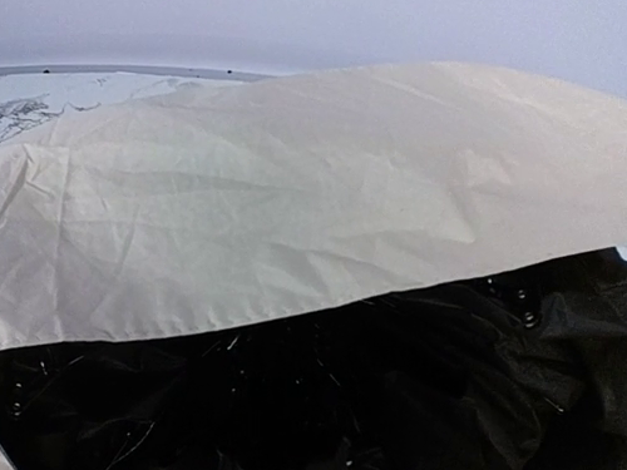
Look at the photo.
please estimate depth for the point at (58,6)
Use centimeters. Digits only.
40.7
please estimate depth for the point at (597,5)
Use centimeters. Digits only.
30.6
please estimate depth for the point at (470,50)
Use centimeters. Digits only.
38.4
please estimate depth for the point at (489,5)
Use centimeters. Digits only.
34.1
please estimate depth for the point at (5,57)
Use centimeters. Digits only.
47.1
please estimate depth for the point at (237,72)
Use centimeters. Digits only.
45.1
